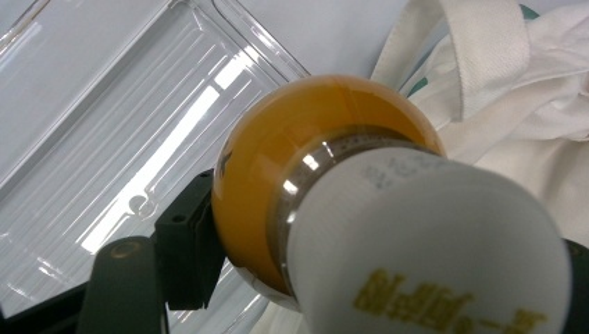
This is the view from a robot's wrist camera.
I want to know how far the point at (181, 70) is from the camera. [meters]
0.20 meters
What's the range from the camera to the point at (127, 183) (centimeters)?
21 centimeters
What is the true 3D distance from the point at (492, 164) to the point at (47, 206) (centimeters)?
33 centimeters
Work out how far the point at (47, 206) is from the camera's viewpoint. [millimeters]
201 millimeters
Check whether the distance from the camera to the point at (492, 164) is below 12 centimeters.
No
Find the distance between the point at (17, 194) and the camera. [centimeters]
20 centimeters
